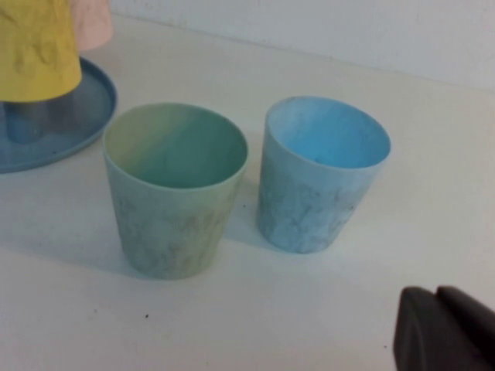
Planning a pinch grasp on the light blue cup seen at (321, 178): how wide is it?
7.0 cm.
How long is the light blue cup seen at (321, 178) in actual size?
10.6 cm.
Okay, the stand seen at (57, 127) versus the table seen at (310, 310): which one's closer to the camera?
The table.
